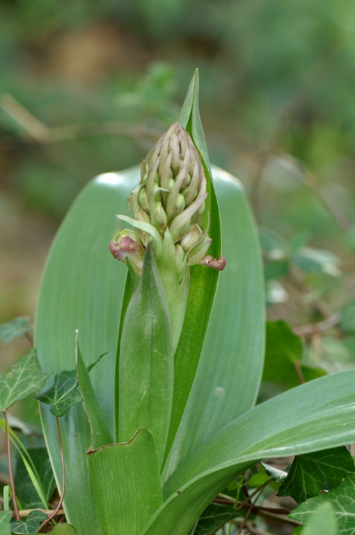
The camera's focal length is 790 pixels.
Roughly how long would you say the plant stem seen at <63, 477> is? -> 1.9 in
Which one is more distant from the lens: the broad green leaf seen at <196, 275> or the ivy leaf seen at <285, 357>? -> the ivy leaf
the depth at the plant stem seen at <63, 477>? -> 13.3 in
